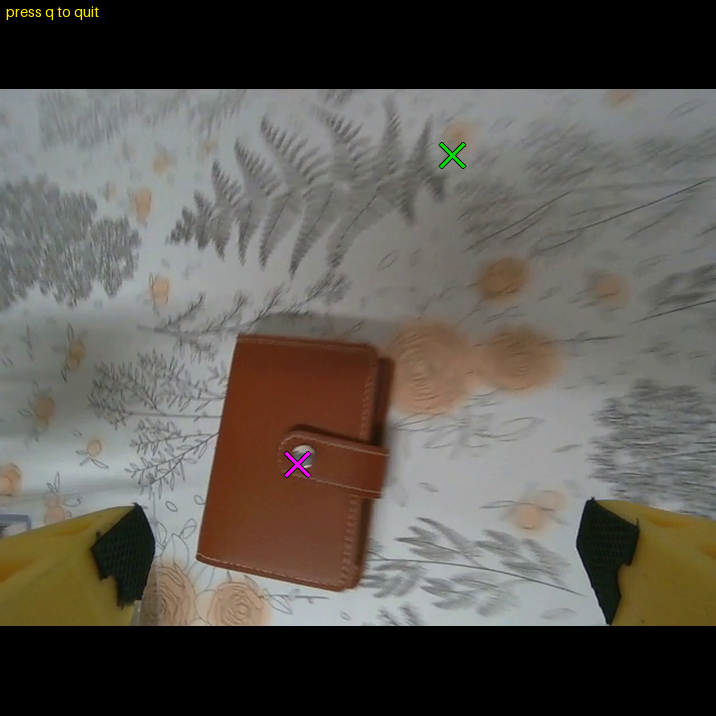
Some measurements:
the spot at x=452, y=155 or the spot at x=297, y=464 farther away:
the spot at x=452, y=155
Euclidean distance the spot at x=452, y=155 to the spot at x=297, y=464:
17 cm
